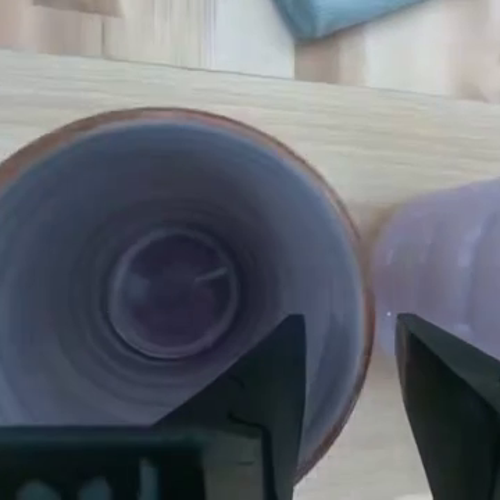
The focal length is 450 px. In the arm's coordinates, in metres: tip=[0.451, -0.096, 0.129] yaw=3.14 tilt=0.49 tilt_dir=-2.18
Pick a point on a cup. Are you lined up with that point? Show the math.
Cup: pixel (153, 234)
Where the gripper would land: (269, 302)
Gap right in the picture: about -0.047 m
Gap up in the picture: about 0.025 m
Picture right, in the arm's axes = (cos(yaw), sin(yaw)) = (cos(3.14), sin(3.14)) = (-1.000, 0.002)
Picture up, in the arm's axes = (-sin(yaw), cos(yaw)) = (-0.002, -1.000)
Move = gap right * picture right + gap up * picture up = -0.047 * (-1.000, 0.002) + 0.025 * (-0.002, -1.000) = (0.047, -0.025) m
New position = tip + move = (0.451, -0.096) + (0.047, -0.025) = (0.498, -0.121) m
Length of the move = sqrt(0.047^2 + (-0.025)^2) = 0.053 m
Lined up (within 0.02 m)? 0.053 >= 0.02, so no
